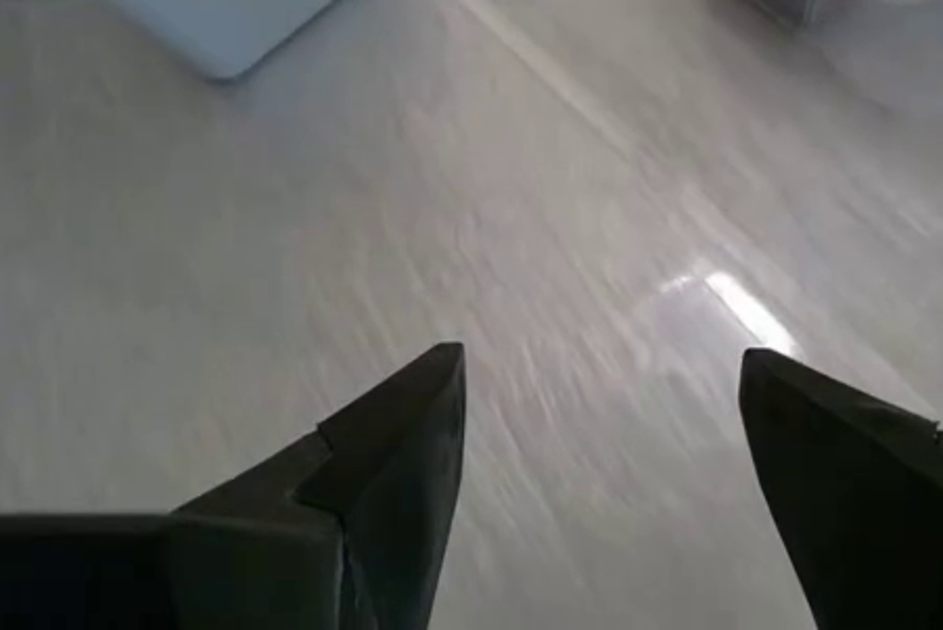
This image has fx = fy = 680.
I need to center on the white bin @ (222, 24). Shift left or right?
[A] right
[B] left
B

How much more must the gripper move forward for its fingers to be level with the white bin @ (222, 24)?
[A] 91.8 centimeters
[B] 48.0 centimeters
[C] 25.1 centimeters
C

